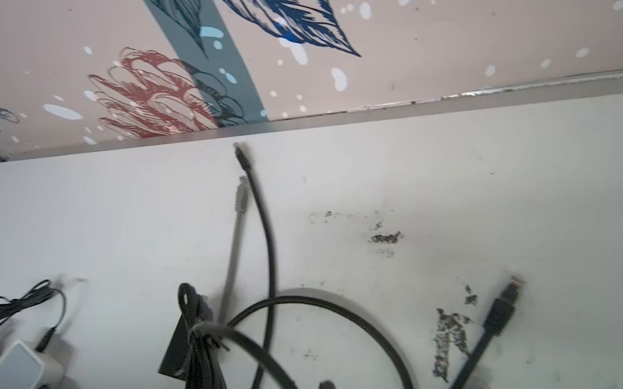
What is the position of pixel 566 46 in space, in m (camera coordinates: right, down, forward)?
(0.249, -0.134, 0.322)

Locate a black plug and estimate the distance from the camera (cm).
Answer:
[242,155], 39.4 cm

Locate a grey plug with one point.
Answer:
(242,198)

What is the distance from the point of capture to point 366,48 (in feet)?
1.196

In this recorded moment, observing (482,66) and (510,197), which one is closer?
(510,197)

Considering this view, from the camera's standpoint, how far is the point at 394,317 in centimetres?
24.8

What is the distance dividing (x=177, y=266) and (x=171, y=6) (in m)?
0.276

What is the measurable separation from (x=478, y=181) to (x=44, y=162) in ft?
2.271

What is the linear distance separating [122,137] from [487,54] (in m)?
0.564

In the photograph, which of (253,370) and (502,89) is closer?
(253,370)

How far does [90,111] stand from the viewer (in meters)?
0.531

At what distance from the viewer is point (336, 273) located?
0.284 m

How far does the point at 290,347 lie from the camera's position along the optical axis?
0.851 ft

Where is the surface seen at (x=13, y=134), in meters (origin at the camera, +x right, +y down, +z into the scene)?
(-0.580, -0.107, 0.620)

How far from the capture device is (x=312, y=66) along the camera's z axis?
394 millimetres

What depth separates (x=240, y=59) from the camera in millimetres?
407

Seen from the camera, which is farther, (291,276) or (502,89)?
(502,89)

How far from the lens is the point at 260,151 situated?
40.2 centimetres

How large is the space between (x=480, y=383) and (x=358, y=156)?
22.1 cm
